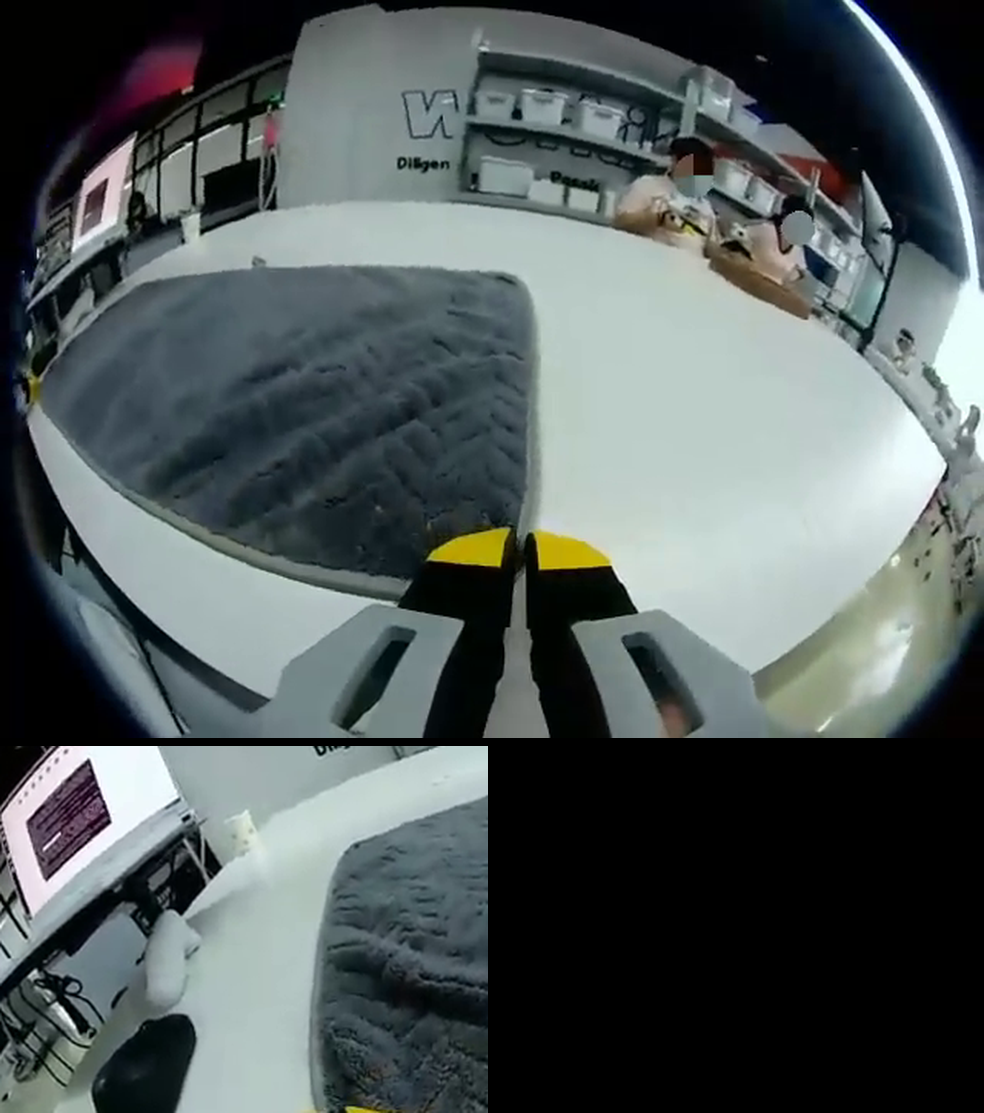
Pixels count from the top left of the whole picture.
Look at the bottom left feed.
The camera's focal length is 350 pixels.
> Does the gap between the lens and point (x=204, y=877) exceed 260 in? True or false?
false
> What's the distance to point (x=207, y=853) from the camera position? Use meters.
2.93
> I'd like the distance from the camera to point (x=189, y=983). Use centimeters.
32
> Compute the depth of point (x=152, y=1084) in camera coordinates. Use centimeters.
18
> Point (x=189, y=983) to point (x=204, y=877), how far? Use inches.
101
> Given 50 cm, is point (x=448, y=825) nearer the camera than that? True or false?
true
